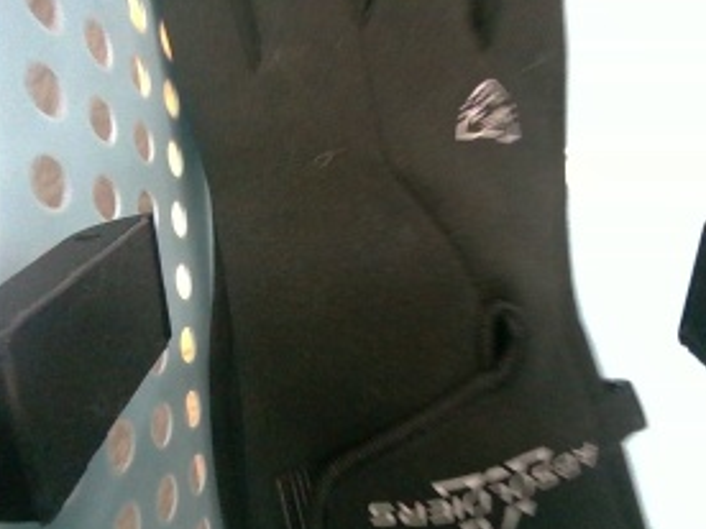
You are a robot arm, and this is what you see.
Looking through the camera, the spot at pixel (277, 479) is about 0.118 m away.
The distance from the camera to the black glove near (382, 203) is 0.117 m.
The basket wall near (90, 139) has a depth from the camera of 0.104 m.
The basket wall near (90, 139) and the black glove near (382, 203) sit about 0.056 m from each other.
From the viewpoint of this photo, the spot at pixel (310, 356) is 0.116 m away.
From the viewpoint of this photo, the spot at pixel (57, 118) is 0.095 m away.
